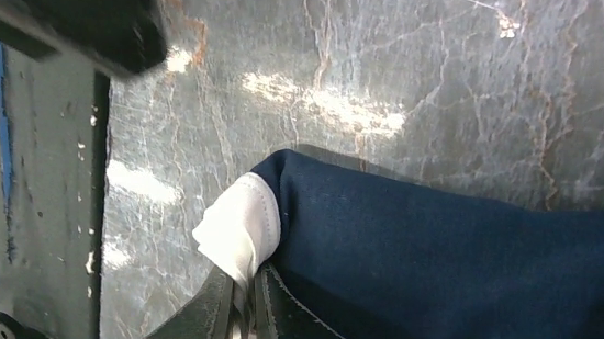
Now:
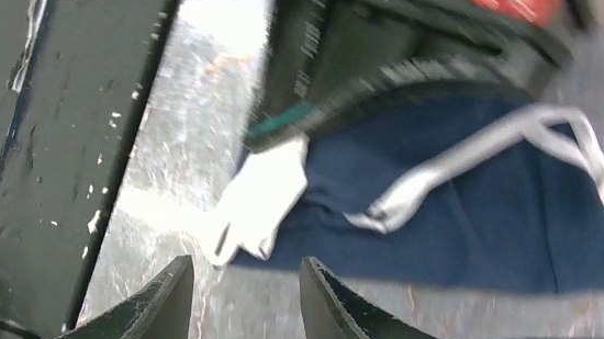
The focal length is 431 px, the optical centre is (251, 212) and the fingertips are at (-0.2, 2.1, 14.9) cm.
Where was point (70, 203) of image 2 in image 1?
[68, 241]
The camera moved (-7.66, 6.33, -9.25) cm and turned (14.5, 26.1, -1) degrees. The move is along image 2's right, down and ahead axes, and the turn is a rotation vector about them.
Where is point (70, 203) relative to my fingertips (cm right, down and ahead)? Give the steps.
Same point in image 1: (68, 241)
Lens distortion: small
Corrected for the turn = (68, 241) rotated by (-14.5, -26.1, 1) degrees = (-276, 388)
Disparity in x = -276 − 70 = -346 px
Pixels from centre = -276 − 251 = -527 px
Depth = (focal length × move right − pixels from centre × move ahead) ÷ disparity = (431 × (-7.66) − (-527) × (-9.25)) ÷ (-346) = (-3301.46 − 4874.75) ÷ (-346) = -8176.21 ÷ (-346) = 23.6 cm
Right of the camera = (x − centre x) × depth ÷ focal length = (70 − 251) × 23.6 ÷ 431 = -9.9 cm
Down from the camera = (y − centre y) × depth ÷ focal length = (203 − 212) × 23.6 ÷ 431 = -0.5 cm
From the fingertips = (right, down, depth) − fingertips = (-9.9, -0.5, 23.6) − (-0.2, 2.1, 14.9) = (-9.7, -2.6, 8.7) cm
Between the fingers? no
